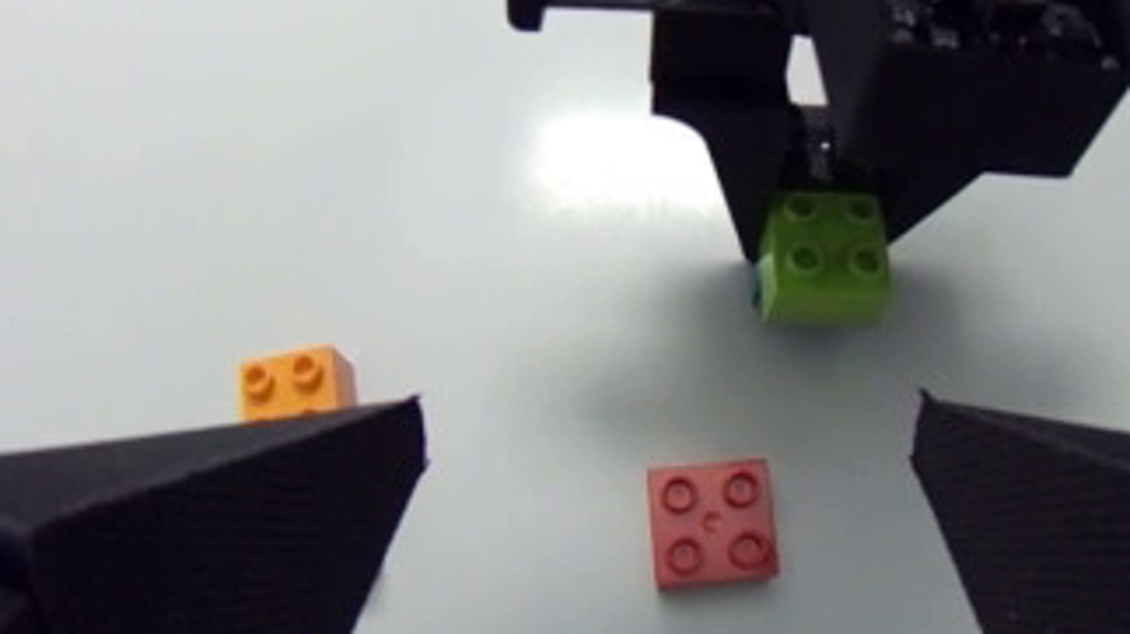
Along the horizontal axis of the image, is the orange brick at [292, 383] left or right of the green brick at [820, 271]?
Left.

If the orange brick at [292, 383] were slid to the green brick at [820, 271], which way would it move in the image, down or up?
Up.

Is the green brick at [820, 271] too wide to go between the gripper's fingers at their full opening of 0.02 m? True or false?
True.

